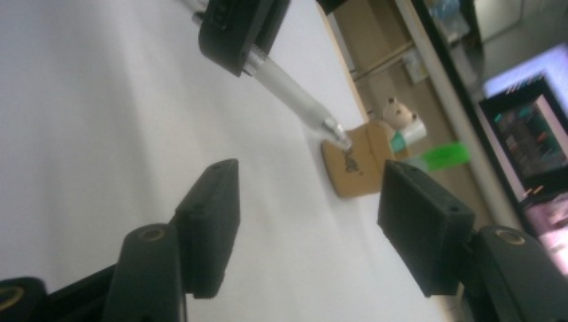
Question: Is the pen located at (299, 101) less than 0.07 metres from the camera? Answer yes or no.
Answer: no

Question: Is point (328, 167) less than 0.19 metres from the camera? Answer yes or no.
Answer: no

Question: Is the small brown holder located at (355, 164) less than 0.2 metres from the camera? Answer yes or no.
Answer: no

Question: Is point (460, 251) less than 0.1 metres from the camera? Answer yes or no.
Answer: yes

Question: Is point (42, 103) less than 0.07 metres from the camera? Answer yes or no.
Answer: no

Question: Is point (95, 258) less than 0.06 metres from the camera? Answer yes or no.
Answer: no

